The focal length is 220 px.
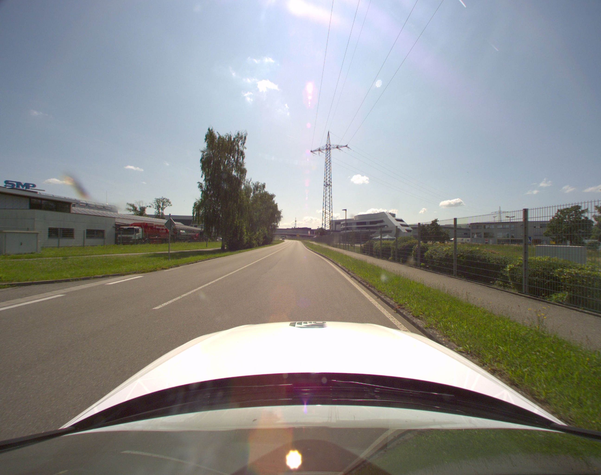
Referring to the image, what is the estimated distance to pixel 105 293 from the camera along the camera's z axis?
22.0 feet

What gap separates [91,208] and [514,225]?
10358 cm

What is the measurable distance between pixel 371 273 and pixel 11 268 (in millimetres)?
14555

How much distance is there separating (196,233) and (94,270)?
164ft

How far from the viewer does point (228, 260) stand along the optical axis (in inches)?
638

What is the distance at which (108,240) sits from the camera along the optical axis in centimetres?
3409

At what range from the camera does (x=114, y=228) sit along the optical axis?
114 feet

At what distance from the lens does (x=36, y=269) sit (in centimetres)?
942

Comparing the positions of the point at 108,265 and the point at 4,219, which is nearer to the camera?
the point at 108,265

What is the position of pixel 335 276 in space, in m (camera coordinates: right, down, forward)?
(1.23, 1.56, 8.89)

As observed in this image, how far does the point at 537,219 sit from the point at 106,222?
45.0 m

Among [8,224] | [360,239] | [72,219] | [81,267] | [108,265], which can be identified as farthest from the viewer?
[72,219]

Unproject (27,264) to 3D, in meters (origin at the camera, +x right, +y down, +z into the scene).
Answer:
(-12.70, 1.27, 10.31)

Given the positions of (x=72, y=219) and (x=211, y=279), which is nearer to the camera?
(x=211, y=279)

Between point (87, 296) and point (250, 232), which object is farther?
point (250, 232)

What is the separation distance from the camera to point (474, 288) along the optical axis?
623cm

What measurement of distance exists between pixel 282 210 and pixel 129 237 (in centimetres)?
4234

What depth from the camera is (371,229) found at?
57.7 ft

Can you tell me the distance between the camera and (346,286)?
692 cm

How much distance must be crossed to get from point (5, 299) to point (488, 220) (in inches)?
533

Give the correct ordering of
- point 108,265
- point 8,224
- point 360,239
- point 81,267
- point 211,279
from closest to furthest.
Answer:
point 211,279, point 81,267, point 108,265, point 360,239, point 8,224

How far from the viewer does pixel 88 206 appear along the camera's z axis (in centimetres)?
7412

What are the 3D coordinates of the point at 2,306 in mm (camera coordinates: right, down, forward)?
(-7484, 1711, 5572)
